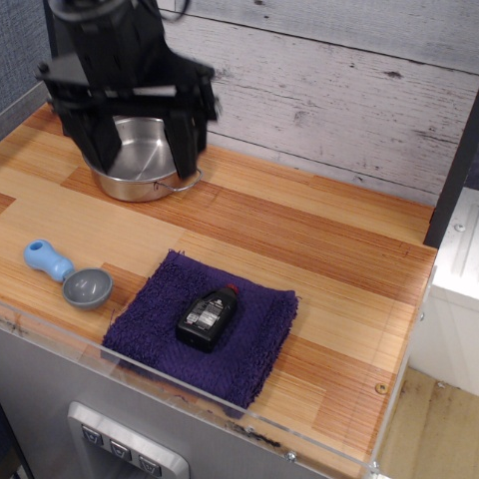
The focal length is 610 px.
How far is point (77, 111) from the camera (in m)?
0.331
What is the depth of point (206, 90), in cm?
30.3
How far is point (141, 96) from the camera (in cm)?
32.7
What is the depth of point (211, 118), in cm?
31.4
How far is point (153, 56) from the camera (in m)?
0.316
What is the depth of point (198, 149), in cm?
35.3
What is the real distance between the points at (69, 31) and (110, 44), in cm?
2.1
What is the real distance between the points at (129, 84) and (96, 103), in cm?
3.5
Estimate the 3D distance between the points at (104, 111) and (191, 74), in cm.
6.0
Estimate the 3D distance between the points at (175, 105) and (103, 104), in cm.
4.5
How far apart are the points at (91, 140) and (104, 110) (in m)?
0.021
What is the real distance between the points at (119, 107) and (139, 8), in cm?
5.4
